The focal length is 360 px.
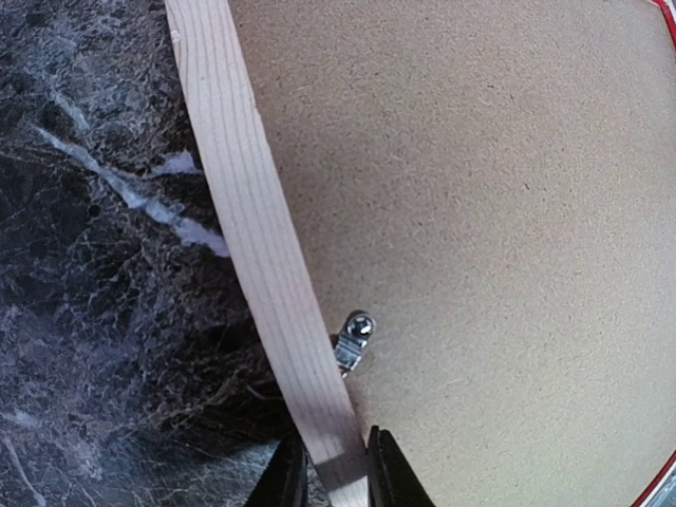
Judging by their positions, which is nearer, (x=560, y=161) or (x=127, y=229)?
(x=127, y=229)

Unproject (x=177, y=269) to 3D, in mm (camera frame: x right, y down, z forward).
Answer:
(-41, 4, 93)

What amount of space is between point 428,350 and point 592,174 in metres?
0.100

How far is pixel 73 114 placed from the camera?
0.080m

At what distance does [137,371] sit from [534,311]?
133mm

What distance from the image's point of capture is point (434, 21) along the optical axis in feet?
0.327

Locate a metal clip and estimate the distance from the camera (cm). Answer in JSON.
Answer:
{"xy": [354, 340], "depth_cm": 10.1}

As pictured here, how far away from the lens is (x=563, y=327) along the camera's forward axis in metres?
0.121

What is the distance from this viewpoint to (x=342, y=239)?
0.099m

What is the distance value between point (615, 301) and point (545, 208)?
69mm

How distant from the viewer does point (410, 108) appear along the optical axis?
0.099 metres

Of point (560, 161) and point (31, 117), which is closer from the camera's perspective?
point (31, 117)

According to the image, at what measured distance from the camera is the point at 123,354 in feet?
0.295

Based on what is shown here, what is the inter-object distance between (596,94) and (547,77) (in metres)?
0.034

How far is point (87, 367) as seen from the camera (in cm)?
8.7

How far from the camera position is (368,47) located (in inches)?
3.79

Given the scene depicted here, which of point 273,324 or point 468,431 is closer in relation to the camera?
point 273,324

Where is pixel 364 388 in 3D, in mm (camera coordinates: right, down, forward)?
(11, 40, 104)
